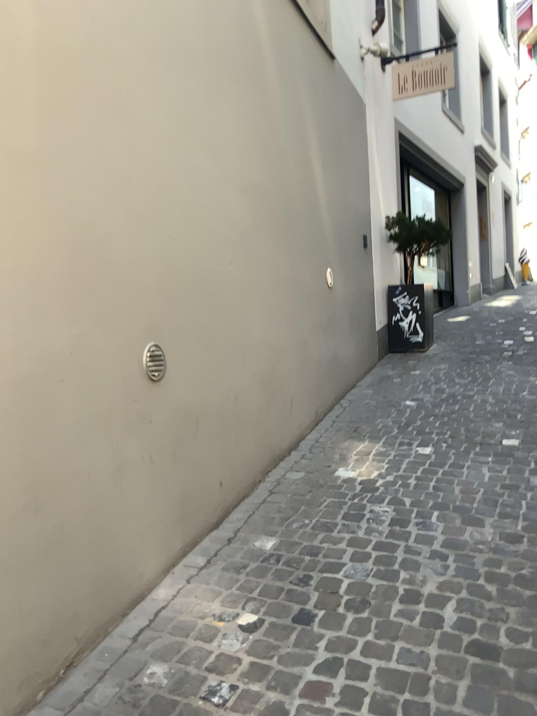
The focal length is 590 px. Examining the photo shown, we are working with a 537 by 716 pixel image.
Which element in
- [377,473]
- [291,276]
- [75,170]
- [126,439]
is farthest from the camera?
[291,276]

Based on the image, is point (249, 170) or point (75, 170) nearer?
point (75, 170)

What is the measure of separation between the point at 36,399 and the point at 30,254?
430mm

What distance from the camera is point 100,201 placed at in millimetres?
2066

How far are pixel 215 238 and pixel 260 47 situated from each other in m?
1.43

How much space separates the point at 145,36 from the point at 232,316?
1297mm

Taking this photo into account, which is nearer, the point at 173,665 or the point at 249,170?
the point at 173,665

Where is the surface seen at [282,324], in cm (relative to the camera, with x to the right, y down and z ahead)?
(8, -20, 372)

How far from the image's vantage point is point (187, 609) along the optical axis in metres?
2.11

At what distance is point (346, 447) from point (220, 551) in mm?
1365

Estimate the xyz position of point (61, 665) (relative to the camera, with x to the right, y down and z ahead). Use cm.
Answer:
(-64, 95, 182)

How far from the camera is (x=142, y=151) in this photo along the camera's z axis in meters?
2.31

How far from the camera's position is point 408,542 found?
243 cm

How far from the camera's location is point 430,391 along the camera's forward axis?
4727mm

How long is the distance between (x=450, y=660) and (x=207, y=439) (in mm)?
1379

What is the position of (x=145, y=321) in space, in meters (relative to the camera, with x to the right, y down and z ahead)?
(-0.48, -0.13, 2.31)

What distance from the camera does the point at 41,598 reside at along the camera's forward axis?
1.76 metres

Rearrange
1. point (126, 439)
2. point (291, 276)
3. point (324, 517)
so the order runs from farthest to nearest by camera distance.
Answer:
point (291, 276) → point (324, 517) → point (126, 439)

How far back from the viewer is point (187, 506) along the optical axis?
2.55m

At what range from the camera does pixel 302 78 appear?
4.30m

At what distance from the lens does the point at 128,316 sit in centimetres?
221

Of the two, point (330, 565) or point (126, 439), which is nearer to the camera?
point (126, 439)

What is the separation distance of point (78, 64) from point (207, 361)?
131 cm
